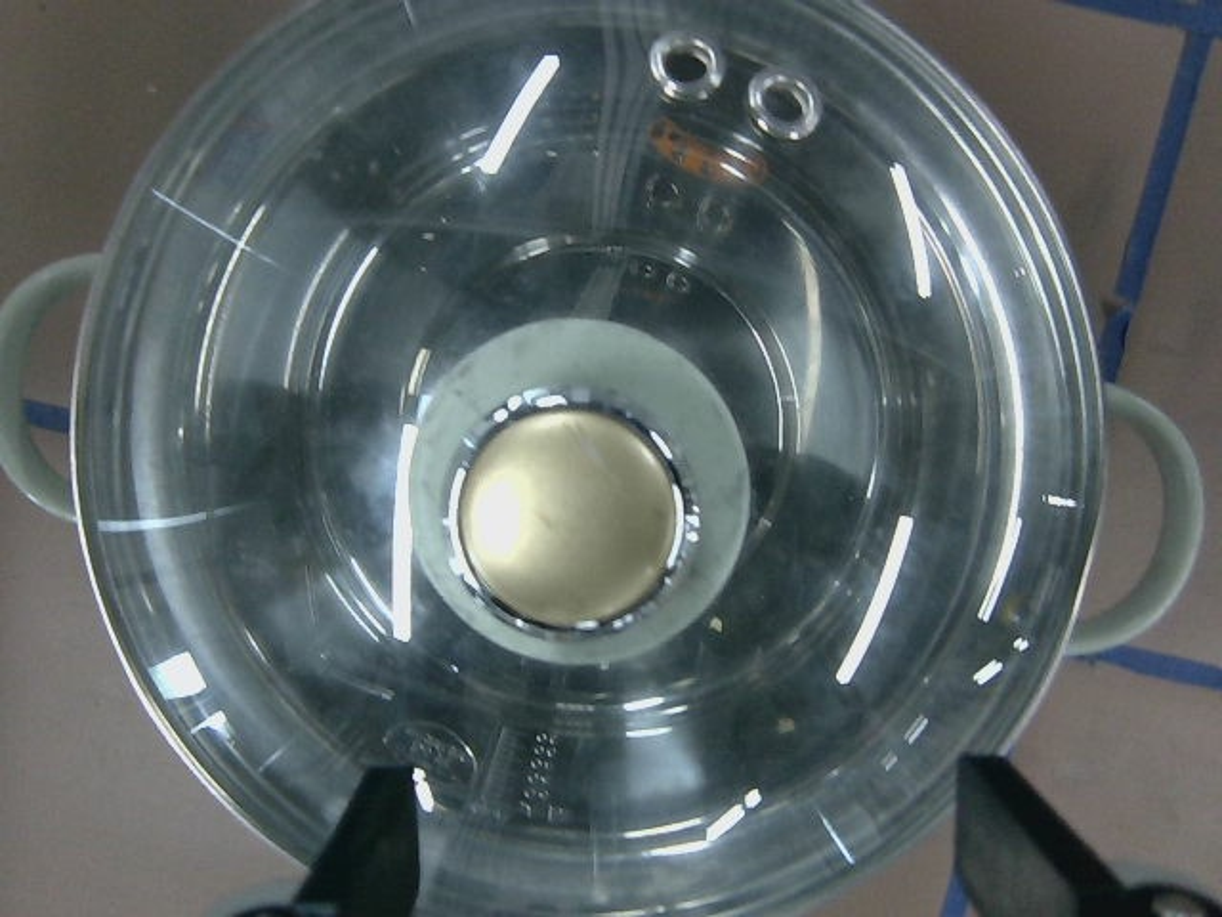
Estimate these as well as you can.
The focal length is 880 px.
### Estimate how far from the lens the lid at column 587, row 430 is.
roughly 149 millimetres

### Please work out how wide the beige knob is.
roughly 37 millimetres

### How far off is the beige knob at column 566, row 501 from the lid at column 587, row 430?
roughly 12 millimetres

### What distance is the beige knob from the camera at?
roughly 149 millimetres

